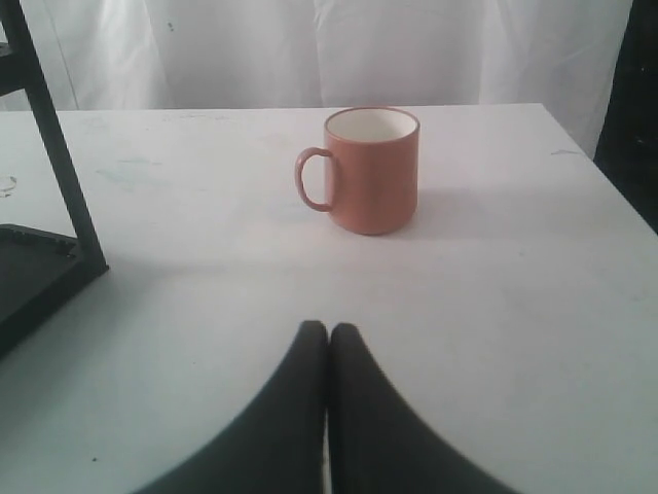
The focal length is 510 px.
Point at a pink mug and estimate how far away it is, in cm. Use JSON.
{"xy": [368, 168], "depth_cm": 41.4}
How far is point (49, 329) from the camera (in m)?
0.369
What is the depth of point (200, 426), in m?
0.296
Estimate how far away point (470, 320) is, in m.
0.359
